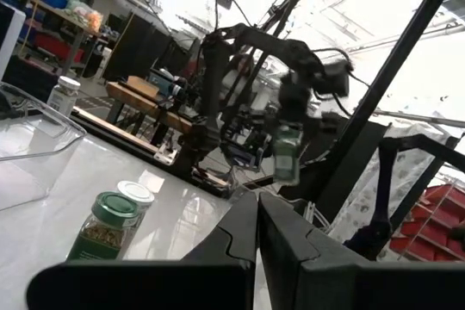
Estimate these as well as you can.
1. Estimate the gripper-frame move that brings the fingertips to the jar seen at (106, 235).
left 13.1 centimeters; down 10.4 centimeters; forward 12.5 centimeters
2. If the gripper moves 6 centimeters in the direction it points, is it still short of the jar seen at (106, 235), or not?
yes
